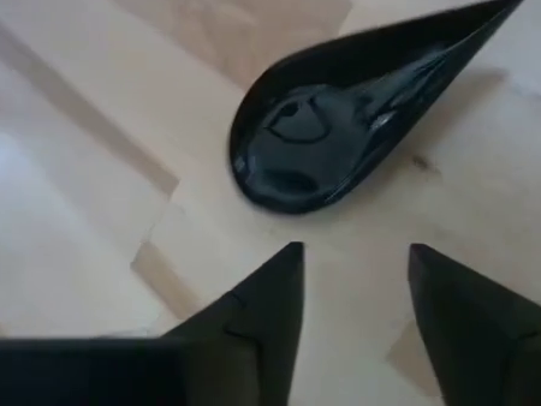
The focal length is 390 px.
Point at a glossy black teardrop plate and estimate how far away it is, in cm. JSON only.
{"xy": [337, 101], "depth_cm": 11.1}
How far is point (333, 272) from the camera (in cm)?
13.5
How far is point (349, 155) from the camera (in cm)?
11.7
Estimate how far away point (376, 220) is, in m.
0.129
